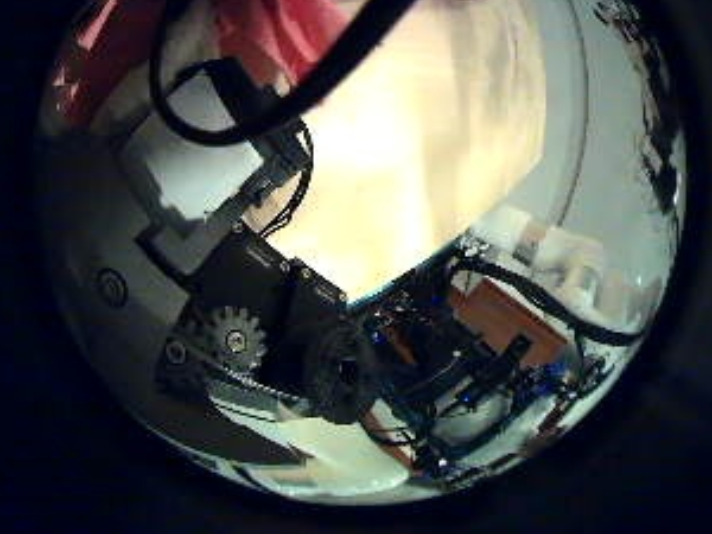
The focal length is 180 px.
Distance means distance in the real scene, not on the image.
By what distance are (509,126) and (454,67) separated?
18.9 cm

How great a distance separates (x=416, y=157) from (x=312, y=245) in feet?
0.422

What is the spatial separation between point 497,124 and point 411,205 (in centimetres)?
19.6

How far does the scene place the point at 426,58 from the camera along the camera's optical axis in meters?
0.072

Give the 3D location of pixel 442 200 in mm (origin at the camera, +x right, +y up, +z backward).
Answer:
(110, 74, -202)

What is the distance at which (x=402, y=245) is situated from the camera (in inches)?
8.71

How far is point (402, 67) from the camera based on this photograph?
7.5cm

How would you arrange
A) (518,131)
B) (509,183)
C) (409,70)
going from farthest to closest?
(509,183), (518,131), (409,70)

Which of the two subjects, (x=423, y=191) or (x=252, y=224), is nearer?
(x=252, y=224)

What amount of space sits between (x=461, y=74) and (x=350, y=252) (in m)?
0.228

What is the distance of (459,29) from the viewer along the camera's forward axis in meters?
0.049

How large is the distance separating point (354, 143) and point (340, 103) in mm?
33

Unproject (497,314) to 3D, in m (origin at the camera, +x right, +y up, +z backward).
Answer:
(1.057, -0.499, -1.263)

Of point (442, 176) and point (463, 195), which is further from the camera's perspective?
point (463, 195)

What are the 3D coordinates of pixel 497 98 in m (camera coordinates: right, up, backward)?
(0.209, 0.201, -0.128)

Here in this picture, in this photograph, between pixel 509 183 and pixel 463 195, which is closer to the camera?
pixel 463 195

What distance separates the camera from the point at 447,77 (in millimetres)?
90

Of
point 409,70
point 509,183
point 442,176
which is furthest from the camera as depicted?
point 509,183

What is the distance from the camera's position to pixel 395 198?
165 millimetres

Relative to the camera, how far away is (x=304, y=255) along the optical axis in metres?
0.168

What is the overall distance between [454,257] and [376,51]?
45.0cm

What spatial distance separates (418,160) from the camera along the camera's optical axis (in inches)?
5.71

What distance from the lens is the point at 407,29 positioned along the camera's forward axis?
1.93 inches
